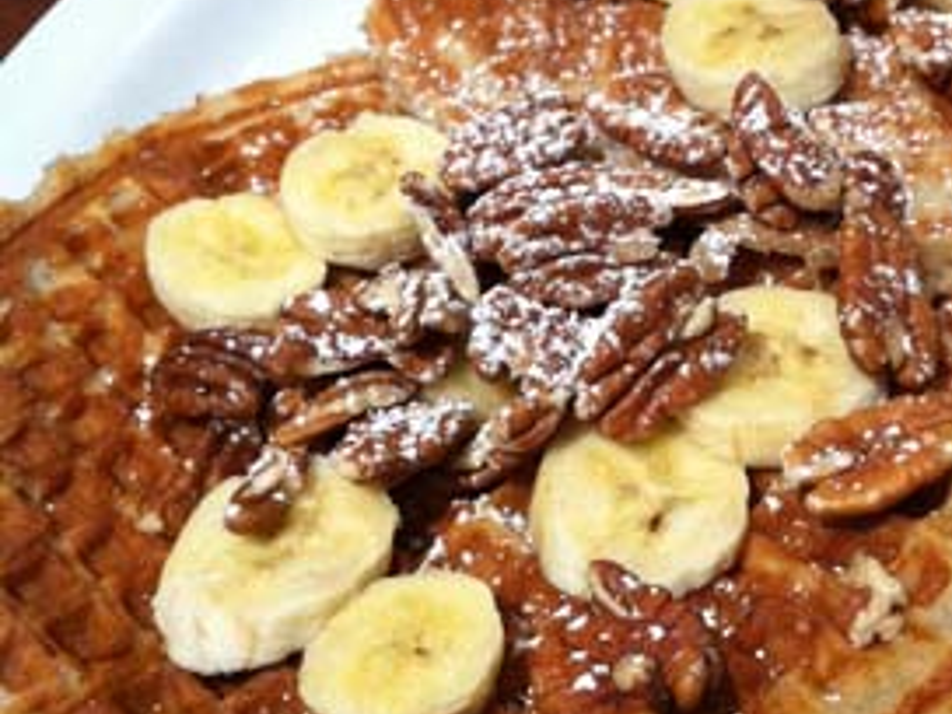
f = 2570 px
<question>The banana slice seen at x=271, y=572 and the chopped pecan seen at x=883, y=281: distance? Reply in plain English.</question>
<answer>The distance is about 9.4 cm.</answer>
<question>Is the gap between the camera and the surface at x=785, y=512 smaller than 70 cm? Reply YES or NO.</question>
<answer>YES</answer>
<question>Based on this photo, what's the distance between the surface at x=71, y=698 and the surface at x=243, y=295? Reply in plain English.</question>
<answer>Looks like 6.8 cm.</answer>
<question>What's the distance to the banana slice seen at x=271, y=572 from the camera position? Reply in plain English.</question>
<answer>33.8 cm from the camera.</answer>
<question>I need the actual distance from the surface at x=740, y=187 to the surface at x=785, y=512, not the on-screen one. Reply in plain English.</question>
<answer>The distance is about 5.4 cm.</answer>
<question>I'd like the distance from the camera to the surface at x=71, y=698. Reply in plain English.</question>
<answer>Somewhere near 33.6 cm.</answer>
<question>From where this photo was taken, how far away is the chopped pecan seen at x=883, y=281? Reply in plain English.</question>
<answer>Approximately 36.1 cm.</answer>
